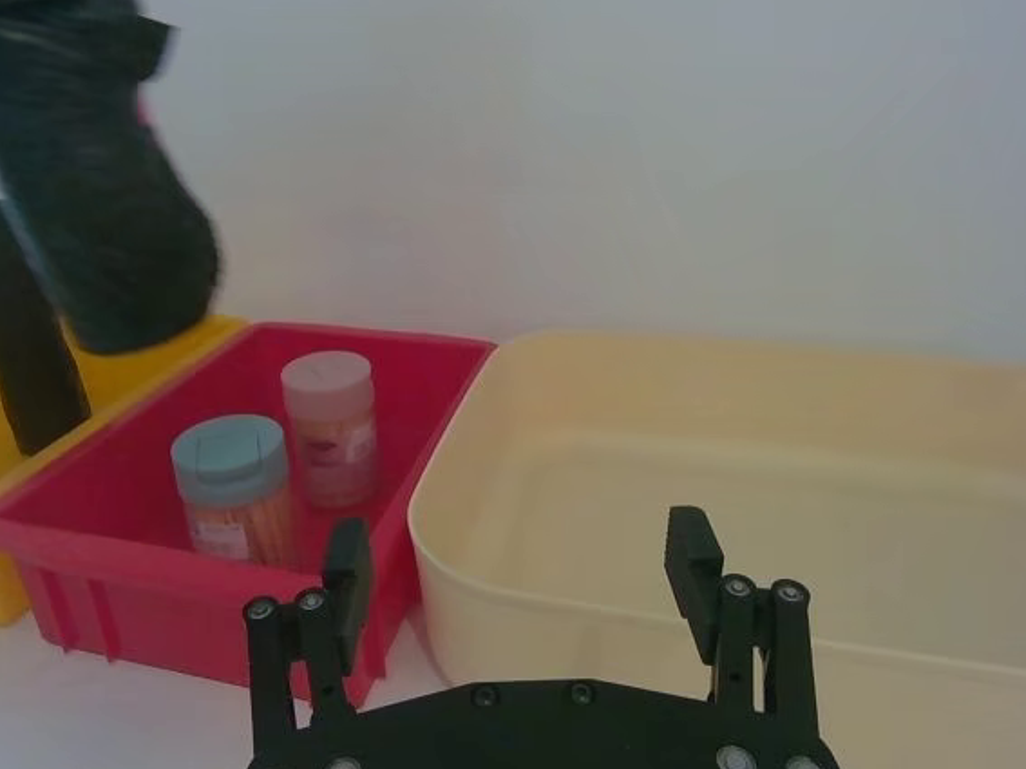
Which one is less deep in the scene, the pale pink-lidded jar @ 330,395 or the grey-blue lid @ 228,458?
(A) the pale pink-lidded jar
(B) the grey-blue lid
(B) the grey-blue lid
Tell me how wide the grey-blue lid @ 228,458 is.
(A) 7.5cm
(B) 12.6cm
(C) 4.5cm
(C) 4.5cm
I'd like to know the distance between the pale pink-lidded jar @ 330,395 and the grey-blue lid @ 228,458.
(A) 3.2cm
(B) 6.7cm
(B) 6.7cm
